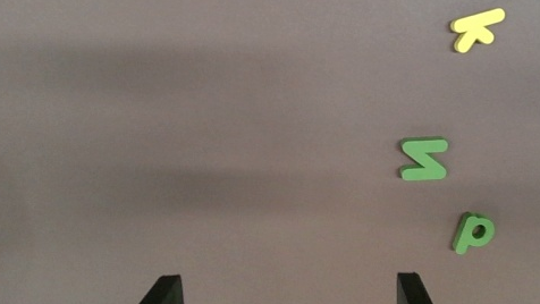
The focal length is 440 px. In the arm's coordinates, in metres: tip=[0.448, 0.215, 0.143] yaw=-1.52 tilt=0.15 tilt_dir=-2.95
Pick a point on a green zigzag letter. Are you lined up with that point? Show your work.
Green zigzag letter: at (419, 148)
Going straight down, the gripper lands at: (296, 156)
Gap right in the image ≈ 0.085 m
Gap up in the image ≈ 0.006 m
Image right, in the arm's axes = (cos(yaw), sin(yaw)) = (cos(-1.52), sin(-1.52)) = (0.051, -0.999)
Image up, in the arm's axes = (-sin(yaw), cos(yaw)) = (0.999, 0.051)
Move = gap right × image right + gap up × image up = 0.085 × (0.051, -0.999) + 0.006 × (0.999, 0.051) = (0.010, -0.085) m
New position = tip + move = (0.448, 0.215) + (0.010, -0.085) = (0.458, 0.130) m
Distance to move = √(0.010² + (-0.085)²) = 0.086 m
Lined up (within 0.02 m)? 0.086 ≥ 0.02, so no
